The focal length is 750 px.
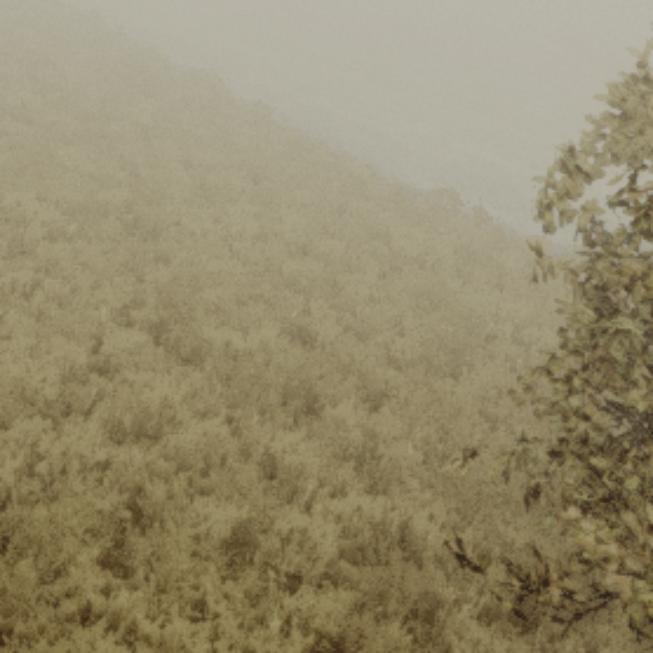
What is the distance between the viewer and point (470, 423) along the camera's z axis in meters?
9.48

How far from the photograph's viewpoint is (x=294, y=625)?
619 cm

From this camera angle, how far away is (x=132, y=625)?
606 centimetres

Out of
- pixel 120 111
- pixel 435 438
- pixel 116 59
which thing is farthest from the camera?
pixel 116 59

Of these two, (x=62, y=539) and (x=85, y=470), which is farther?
(x=85, y=470)

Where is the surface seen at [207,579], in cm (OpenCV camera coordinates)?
(-94, 190, 641)

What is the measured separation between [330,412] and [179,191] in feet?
18.8

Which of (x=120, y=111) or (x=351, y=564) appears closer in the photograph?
(x=351, y=564)

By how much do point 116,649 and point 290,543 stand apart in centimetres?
199

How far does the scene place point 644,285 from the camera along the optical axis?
4493 mm

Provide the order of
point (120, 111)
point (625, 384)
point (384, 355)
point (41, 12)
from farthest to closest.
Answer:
point (41, 12), point (120, 111), point (384, 355), point (625, 384)

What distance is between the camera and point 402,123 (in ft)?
76.4

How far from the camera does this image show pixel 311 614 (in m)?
6.40

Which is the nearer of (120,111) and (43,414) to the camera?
(43,414)

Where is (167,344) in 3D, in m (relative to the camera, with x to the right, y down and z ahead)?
(-1.94, 0.14, 9.31)

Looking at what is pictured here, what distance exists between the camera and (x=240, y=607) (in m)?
6.57

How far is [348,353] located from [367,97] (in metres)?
18.0

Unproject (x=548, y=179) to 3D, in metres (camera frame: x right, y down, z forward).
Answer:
(1.83, -1.24, 6.15)
